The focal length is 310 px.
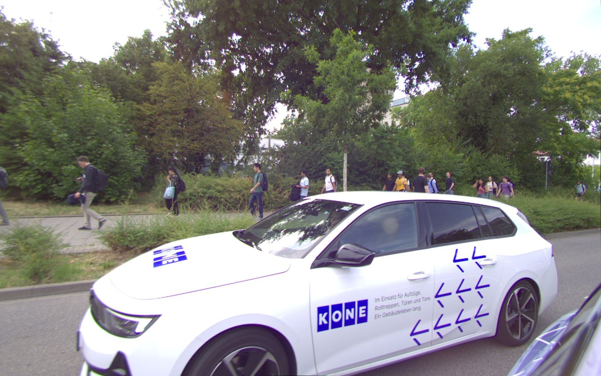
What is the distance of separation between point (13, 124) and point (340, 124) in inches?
528

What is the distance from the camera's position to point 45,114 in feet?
39.8

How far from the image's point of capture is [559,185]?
23.0 metres

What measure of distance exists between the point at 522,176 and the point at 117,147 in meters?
25.6

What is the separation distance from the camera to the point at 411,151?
18.1 metres

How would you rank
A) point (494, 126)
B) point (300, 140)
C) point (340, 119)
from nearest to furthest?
point (340, 119)
point (300, 140)
point (494, 126)

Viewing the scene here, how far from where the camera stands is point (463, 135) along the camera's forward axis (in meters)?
20.4

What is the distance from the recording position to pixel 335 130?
7112 millimetres

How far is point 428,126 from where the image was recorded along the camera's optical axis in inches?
971

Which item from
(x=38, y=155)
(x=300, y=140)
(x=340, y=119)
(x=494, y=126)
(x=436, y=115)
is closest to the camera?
(x=340, y=119)

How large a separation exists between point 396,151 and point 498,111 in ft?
27.8

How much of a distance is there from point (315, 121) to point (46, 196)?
39.9ft

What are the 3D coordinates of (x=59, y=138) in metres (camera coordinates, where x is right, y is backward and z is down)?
(-8.27, -10.82, -1.52)

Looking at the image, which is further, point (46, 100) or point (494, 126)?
point (494, 126)

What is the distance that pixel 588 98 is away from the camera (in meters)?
19.4

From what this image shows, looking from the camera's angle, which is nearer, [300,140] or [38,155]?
[38,155]

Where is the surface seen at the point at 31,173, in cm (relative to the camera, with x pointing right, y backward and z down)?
(-1024, -1203, -41)

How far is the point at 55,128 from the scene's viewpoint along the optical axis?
11.0 metres

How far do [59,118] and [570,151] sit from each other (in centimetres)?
3347

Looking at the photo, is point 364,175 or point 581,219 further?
point 364,175

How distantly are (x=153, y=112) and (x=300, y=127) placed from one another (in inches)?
413

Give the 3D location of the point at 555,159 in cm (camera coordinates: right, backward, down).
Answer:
(1992, -2390, -187)

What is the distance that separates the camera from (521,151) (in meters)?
28.6
